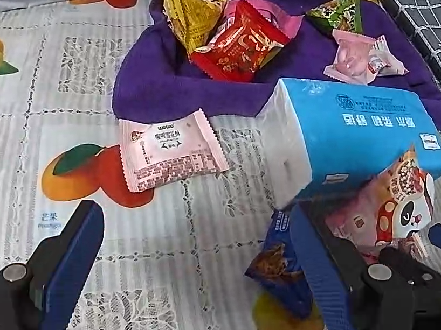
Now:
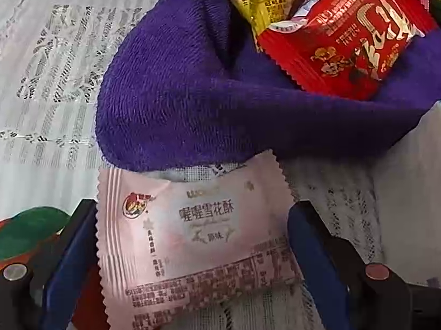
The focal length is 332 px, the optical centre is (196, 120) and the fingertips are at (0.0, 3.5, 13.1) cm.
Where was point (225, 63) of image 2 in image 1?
[174, 68]
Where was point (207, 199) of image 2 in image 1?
[167, 130]
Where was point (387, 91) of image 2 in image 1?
[268, 77]
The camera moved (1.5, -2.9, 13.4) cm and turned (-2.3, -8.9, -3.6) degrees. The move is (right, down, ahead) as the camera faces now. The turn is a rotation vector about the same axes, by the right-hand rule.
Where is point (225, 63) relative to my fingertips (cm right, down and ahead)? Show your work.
Match in image 1: (174, 68)
Lens distortion: small
Corrected for the turn = (174, 68) rotated by (2.3, 8.9, 3.6) degrees = (229, 54)
Shift in y = 54 - 63 = -9 px, too small to triangulate
Depth by eye ≈ 15.1 cm
Right of the camera = (x - centre x) * depth / focal length = (225 - 196) * 15.1 / 332 = 1.3 cm
Down from the camera = (y - centre y) * depth / focal length = (63 - 120) * 15.1 / 332 = -2.6 cm
Offset = (right, down, depth) - fingertips = (1.3, -2.6, 15.1) - (0.0, 3.5, 13.1) = (1.3, -6.1, 2.0) cm
Between the fingers? no
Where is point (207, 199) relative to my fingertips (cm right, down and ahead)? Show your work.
Match in image 1: (167, 130)
Lens distortion: small
Corrected for the turn = (167, 130) rotated by (2.3, 8.9, 3.6) degrees = (219, 116)
Shift in y = 116 - 199 = -83 px
Pixels from centre = 116 - 120 = -4 px
Depth = (focal length * move down - pixels from centre * move ahead) / shift = (332 * (-2.9) - (-4) * 13.4) / (-83) = (-962.8 - (-53.6)) / (-83) = -909.2 / (-83) = 11.0 cm
Right of the camera = (x - centre x) * depth / focal length = (207 - 196) * 11.0 / 332 = 0.4 cm
Down from the camera = (y - centre y) * depth / focal length = (199 - 120) * 11.0 / 332 = 2.6 cm
Offset = (right, down, depth) - fingertips = (0.4, 2.6, 11.0) - (0.0, 3.5, 13.1) = (0.4, -0.9, -2.1) cm
Between the fingers? maybe
